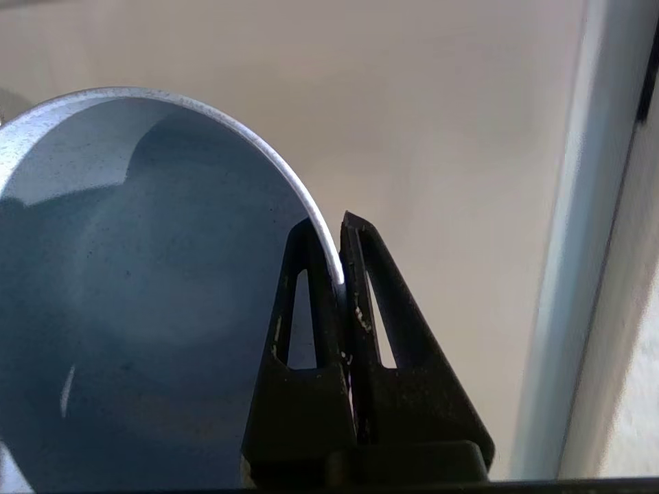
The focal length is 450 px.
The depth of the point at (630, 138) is 174 mm.
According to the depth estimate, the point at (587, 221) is 189 mm from the camera.
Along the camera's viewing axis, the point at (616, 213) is 184 mm out.
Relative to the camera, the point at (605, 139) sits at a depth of 175 mm.
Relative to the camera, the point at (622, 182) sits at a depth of 179 mm.
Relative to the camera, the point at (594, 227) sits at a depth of 190 mm.
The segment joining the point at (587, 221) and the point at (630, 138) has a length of 34 mm.
